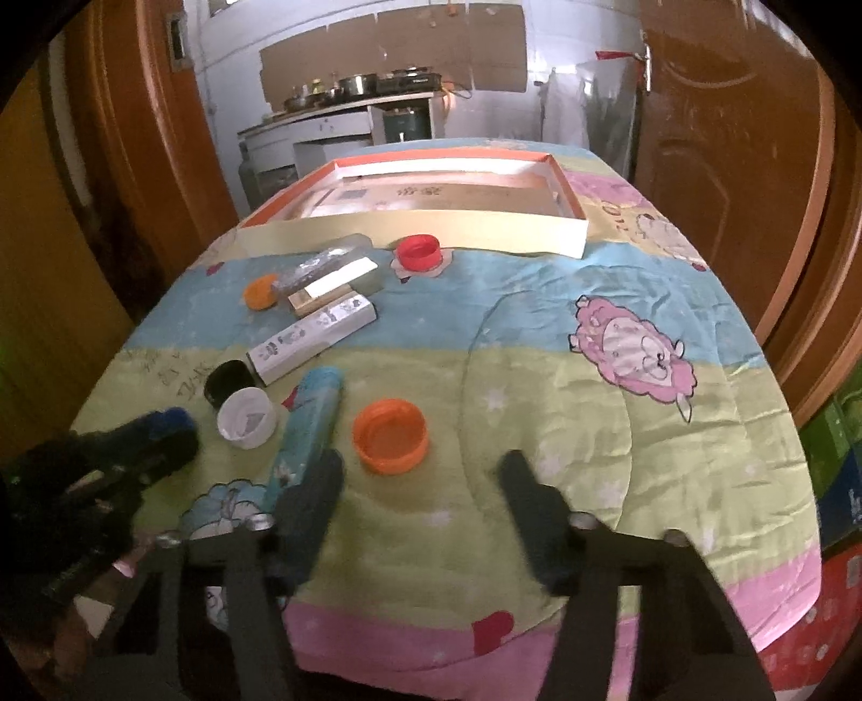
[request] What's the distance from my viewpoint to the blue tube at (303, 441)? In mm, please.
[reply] 130 mm.
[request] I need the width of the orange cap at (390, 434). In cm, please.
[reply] 3.0 cm.
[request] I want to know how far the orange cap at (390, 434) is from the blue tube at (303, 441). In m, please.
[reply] 0.037 m.
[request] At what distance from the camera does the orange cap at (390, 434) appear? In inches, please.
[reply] 5.3 in.
